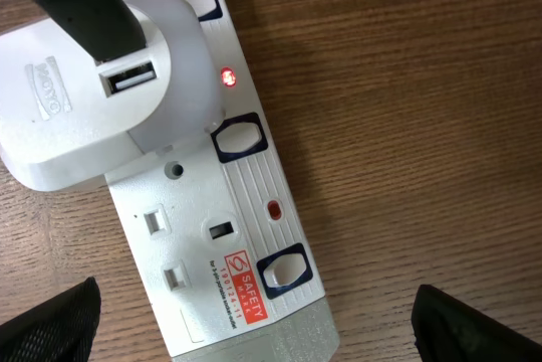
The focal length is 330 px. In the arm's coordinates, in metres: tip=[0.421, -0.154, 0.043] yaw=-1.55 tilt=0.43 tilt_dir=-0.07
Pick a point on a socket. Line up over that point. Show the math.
Socket: at (229, 252)
Going straight down, the gripper lands at: (253, 273)
Error right in the picture ≈ -0.009 m
Error up in the picture ≈ 0.007 m
Picture right, in the arm's axes = (cos(yaw), sin(yaw)) = (cos(-1.55), sin(-1.55)) = (0.021, -1.000)
Picture up, in the arm's axes = (-sin(yaw), cos(yaw)) = (1.000, 0.021)
Move = error right × picture right + error up × picture up = -0.009 × (0.021, -1.000) + 0.007 × (1.000, 0.021) = (0.007, 0.009) m
Goal = tip + move = (0.421, -0.154) + (0.007, 0.009) = (0.428, -0.145) m
Distance to move = √(0.007² + 0.009²) = 0.011 m
Already lined up (within 0.02 m)? 0.011 < 0.02, so yes
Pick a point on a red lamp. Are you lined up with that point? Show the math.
Red lamp: at (228, 76)
Going straight down, the gripper lands at: (253, 273)
Error right in the picture ≈ -0.010 m
Error up in the picture ≈ 0.072 m
Picture right, in the arm's axes = (cos(yaw), sin(yaw)) = (cos(-1.55), sin(-1.55)) = (0.021, -1.000)
Picture up, in the arm's axes = (-sin(yaw), cos(yaw)) = (1.000, 0.021)
Move = error right × picture right + error up × picture up = -0.010 × (0.021, -1.000) + 0.072 × (1.000, 0.021) = (0.072, 0.012) m
Goal = tip + move = (0.421, -0.154) + (0.072, 0.012) = (0.493, -0.142) m
Distance to move = √(0.072² + 0.012²) = 0.073 m
Lined up (within 0.02 m)? 0.073 ≥ 0.02, so no
